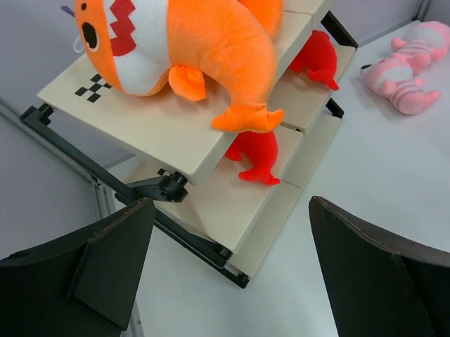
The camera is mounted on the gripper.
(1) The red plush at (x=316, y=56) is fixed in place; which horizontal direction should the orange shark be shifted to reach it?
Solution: right
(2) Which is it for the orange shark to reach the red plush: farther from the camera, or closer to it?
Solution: farther
